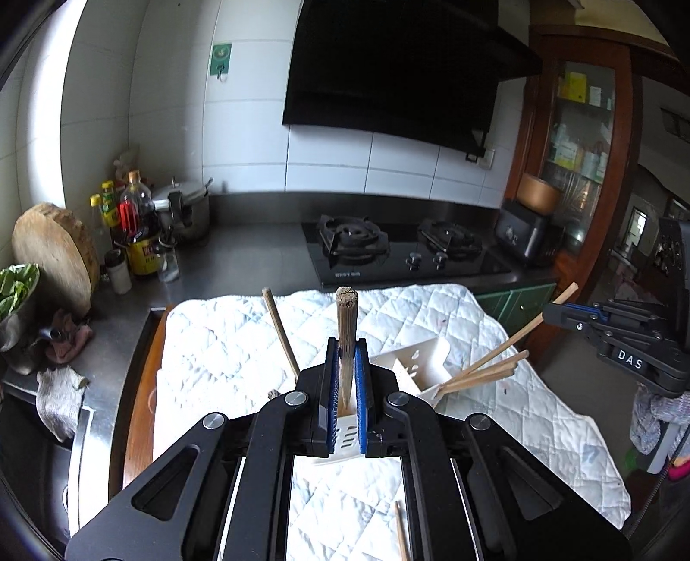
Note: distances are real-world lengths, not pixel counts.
The distance separating the point at x=463, y=142 and the point at x=222, y=278 is roughly 1083mm.
Straight-line distance, the point at x=466, y=397 to the point at x=468, y=138: 1061mm.
The difference in camera distance, the point at x=187, y=135 minus the point at x=466, y=397, is 337mm.
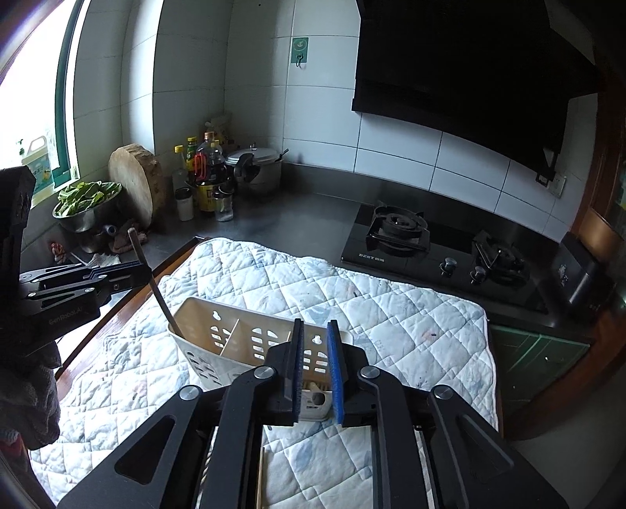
The distance separating the white perforated utensil caddy located at x=235, y=345 and the point at x=116, y=260 is roughly 547mm.
Straight-line distance, the quilted cloth located at x=352, y=298 to the point at x=177, y=329: 347mm.
The difference in camera distance, the point at x=335, y=185 minus the point at x=214, y=169, is 266mm.
